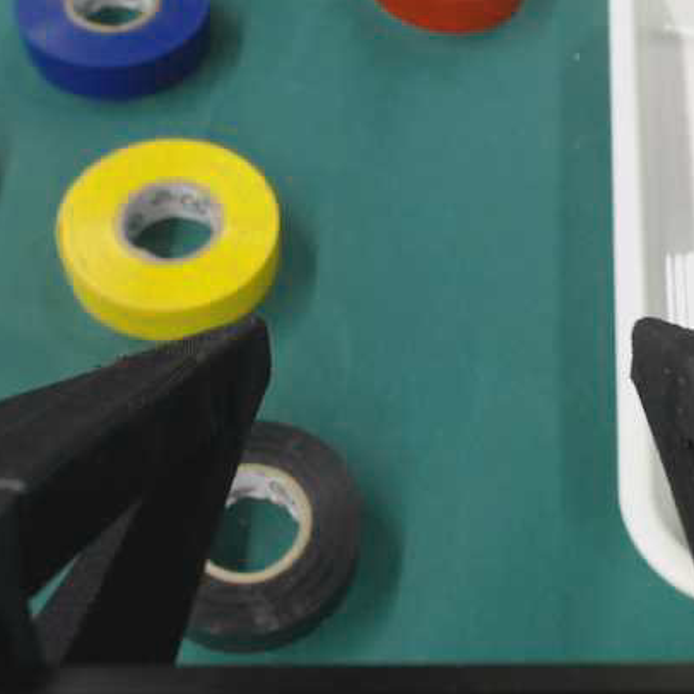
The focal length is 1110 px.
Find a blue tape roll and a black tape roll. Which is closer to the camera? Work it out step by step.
Blue tape roll: pixel (113, 11), depth ≈ 43.5 cm
Black tape roll: pixel (247, 611), depth ≈ 30.2 cm
Depths: 30.2 < 43.5
Closer: black tape roll
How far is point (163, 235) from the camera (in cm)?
38.4
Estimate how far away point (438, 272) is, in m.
0.390
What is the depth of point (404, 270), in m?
0.388
